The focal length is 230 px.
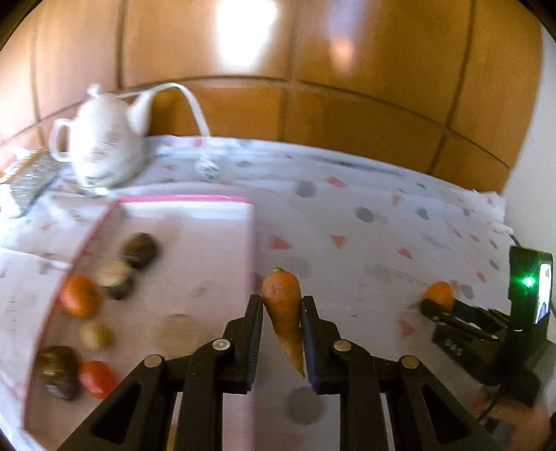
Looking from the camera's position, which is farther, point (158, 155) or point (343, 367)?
point (158, 155)

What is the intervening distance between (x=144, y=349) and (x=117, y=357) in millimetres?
28

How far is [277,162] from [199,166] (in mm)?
147

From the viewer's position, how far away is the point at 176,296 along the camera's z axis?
0.597ft

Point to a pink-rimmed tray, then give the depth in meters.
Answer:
[194, 251], 0.226 meters

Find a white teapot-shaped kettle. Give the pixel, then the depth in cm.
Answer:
[103,148], 26.6 cm

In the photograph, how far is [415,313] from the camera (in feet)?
0.662

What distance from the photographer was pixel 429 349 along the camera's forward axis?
0.539ft

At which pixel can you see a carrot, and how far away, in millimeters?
(283,309), 110 millimeters

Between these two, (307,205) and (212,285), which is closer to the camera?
(212,285)

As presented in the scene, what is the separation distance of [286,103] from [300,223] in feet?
0.884

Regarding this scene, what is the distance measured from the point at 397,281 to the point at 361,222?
0.360ft

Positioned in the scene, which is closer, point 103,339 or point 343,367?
point 343,367

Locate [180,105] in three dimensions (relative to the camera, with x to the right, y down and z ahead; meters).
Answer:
(-0.202, -0.256, 0.393)

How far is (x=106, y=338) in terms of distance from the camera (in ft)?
0.408

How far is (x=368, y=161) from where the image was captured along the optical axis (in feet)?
1.504

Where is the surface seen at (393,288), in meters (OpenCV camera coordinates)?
(0.134, 0.070, 0.228)

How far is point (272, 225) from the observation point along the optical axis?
0.277 meters

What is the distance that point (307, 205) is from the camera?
321mm

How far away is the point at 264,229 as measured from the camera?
0.886 feet
